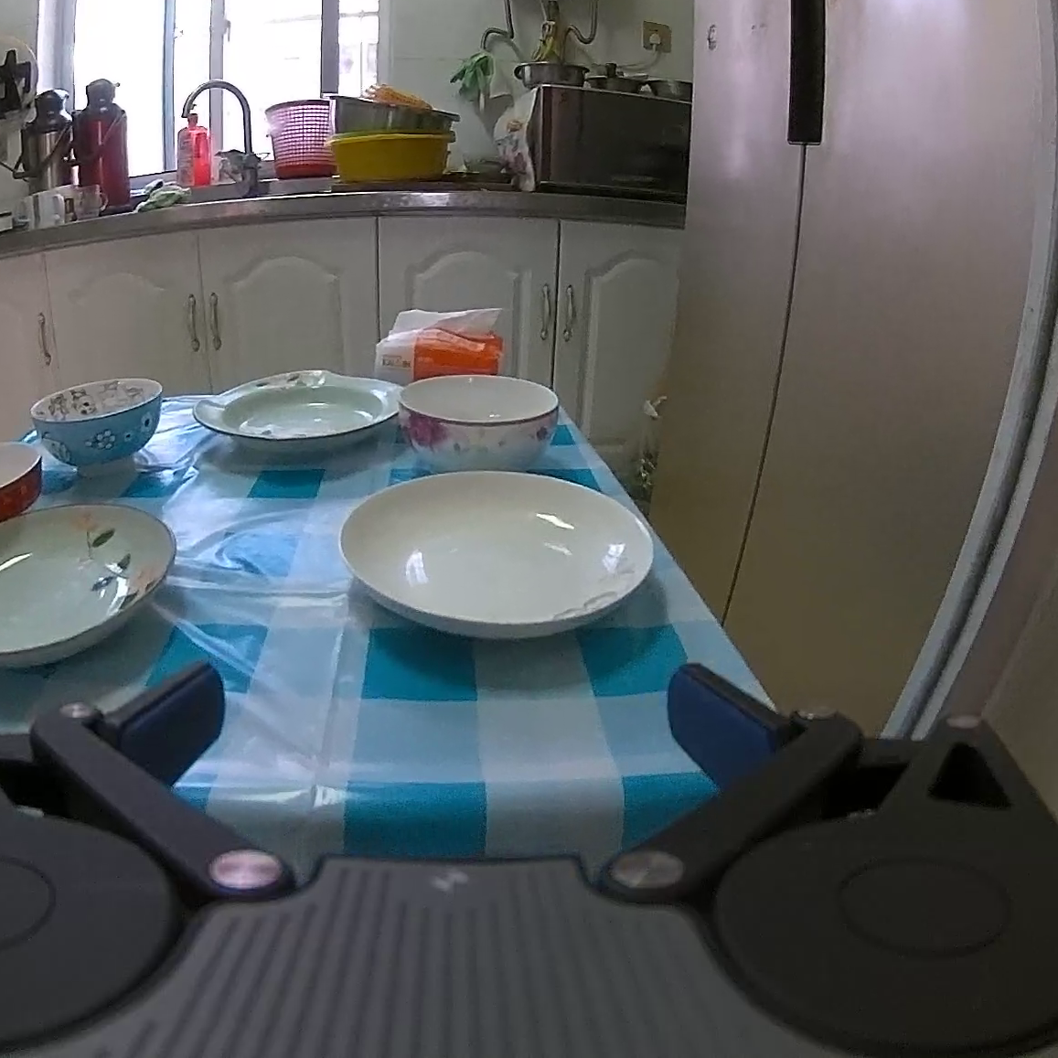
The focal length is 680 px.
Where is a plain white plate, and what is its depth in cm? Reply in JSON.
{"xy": [496, 551], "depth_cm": 37.3}
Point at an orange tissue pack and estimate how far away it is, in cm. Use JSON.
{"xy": [442, 347], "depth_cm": 61.9}
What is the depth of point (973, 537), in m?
0.255
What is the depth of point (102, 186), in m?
1.447
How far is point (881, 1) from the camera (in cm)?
42.0
